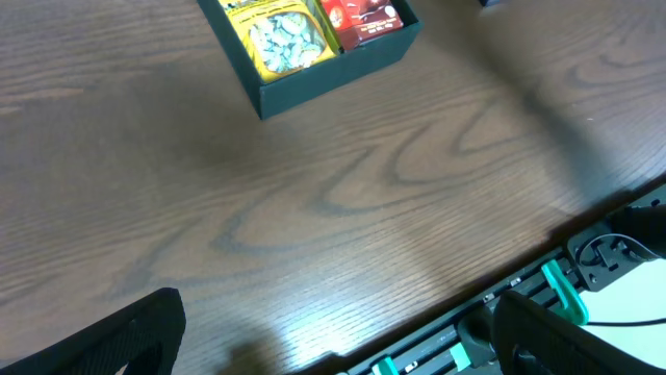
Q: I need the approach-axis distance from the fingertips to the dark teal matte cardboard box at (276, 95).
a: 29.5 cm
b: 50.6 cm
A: a
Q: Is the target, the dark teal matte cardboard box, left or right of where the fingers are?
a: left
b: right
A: a
